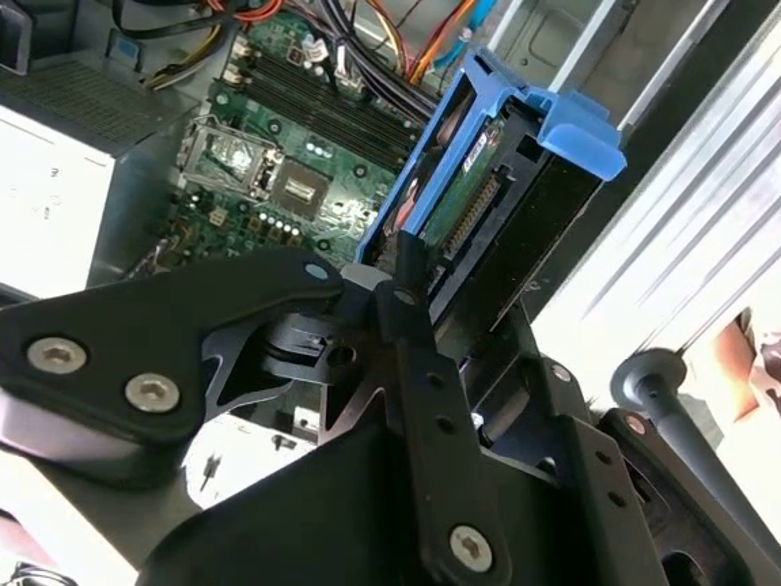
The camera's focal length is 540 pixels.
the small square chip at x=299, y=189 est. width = 4.2 centimeters.
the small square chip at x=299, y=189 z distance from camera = 44.9 centimeters.
